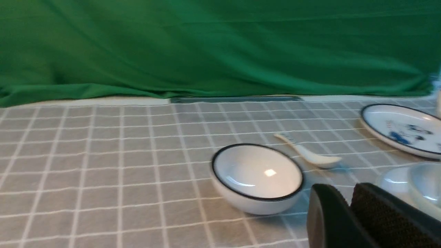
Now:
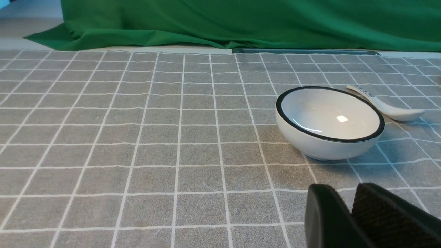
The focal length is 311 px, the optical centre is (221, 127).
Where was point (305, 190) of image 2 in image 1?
[243, 246]
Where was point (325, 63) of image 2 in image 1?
[255, 111]
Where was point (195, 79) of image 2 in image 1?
[133, 134]
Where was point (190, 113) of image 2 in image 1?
[130, 171]
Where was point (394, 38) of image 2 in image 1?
[312, 85]
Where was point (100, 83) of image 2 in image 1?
[34, 144]
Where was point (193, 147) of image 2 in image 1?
[135, 211]
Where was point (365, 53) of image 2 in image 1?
[290, 99]
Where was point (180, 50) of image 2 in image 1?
[117, 102]
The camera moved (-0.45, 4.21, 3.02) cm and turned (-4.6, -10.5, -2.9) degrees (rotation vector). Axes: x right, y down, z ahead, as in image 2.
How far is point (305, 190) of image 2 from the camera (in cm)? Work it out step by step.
In image 1: (243, 246)
Lens distortion: small
With the camera's turn undone = (243, 246) rotated by (4.6, 10.5, 2.9) degrees = (295, 223)
Disparity in y = 223 - 190 = 33 px
Pixels from centre = 223 - 127 = 96 px
Depth = (focal length · move down - pixels from centre · move ahead) / disparity = (311 · 4.21 - 96 · 3.02) / 33 = (1309.31 - 289.92) / 33 = 1019.39 / 33 = 30.9 cm
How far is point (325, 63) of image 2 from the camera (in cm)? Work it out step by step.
In image 1: (255, 111)
Lens distortion: small
With the camera's turn undone = (255, 111) rotated by (4.6, 10.5, 2.9) degrees = (316, 88)
Disparity in y = 88 - 63 = 25 px
Pixels from centre = 88 - 127 = -39 px
Depth = (focal length · move down - pixels from centre · move ahead) / disparity = (311 · 4.21 - (-39) · 3.02) / 25 = (1309.31 - (-117.78)) / 25 = 1427.09 / 25 = 57.1 cm
